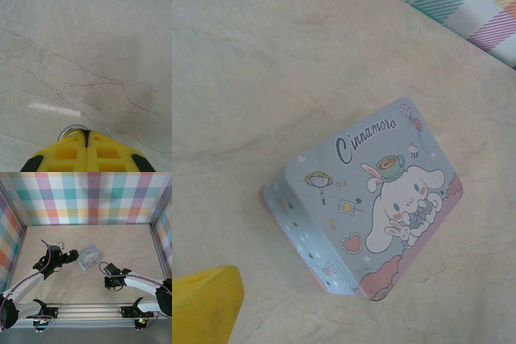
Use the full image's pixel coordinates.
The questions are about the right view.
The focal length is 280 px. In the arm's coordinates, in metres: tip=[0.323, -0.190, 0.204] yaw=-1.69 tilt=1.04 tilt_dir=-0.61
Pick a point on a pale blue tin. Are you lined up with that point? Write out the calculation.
Pale blue tin: at (370, 194)
Where the gripper would land, going straight down: (240, 289)
Offset right in the picture ≈ 0.072 m
Offset up in the picture ≈ 0.074 m
Picture right, in the arm's axes = (cos(yaw), sin(yaw)) = (cos(-1.69), sin(-1.69)) = (-0.119, -0.993)
Picture up, in the arm's axes = (-sin(yaw), cos(yaw)) = (0.993, -0.119)
Move = offset right × picture right + offset up × picture up = 0.072 × (-0.119, -0.993) + 0.074 × (0.993, -0.119) = (0.065, -0.080) m
Target = tip + move = (0.323, -0.190) + (0.065, -0.080) = (0.388, -0.270) m
Distance to move = √(0.065² + (-0.080)²) = 0.103 m
Lined up (within 0.02 m)? 0.103 ≥ 0.02, so no
